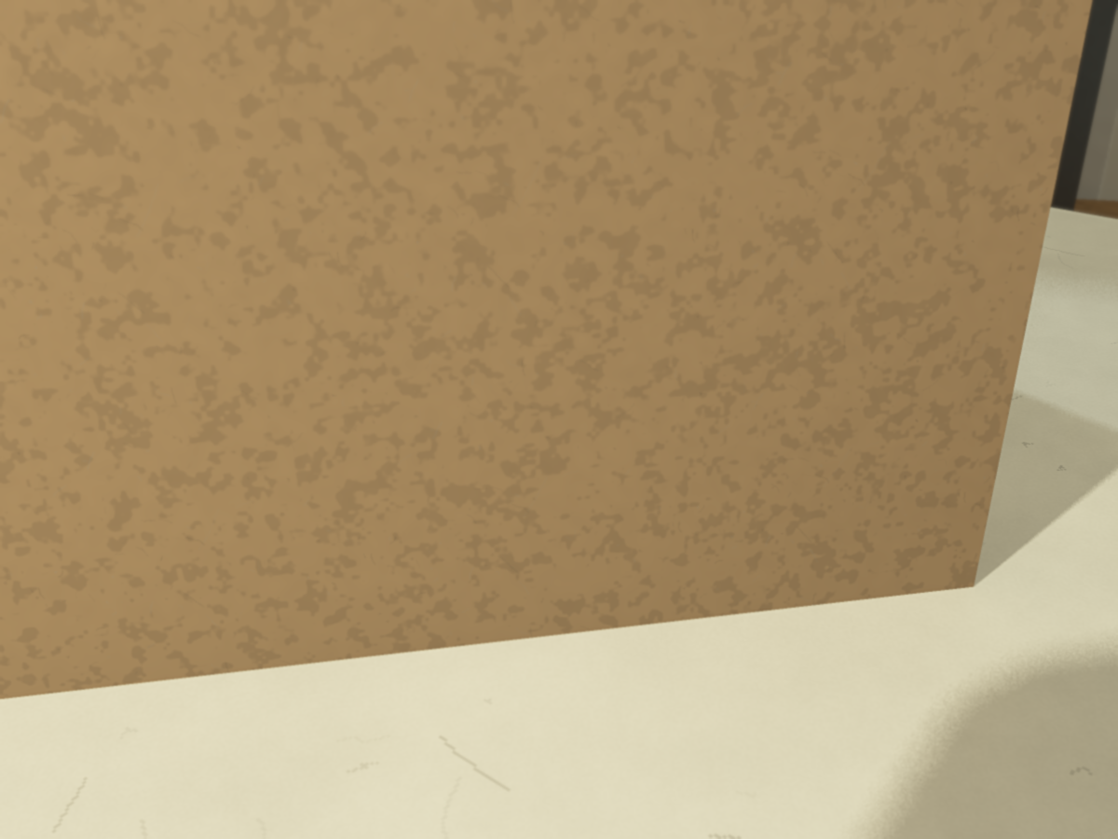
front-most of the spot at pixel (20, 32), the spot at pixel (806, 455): The spot at pixel (20, 32).
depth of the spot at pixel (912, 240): 215 mm.
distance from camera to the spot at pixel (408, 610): 237 mm.
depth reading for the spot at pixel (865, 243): 214 mm.
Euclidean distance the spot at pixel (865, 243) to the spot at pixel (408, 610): 119 mm.
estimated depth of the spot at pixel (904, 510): 246 mm.
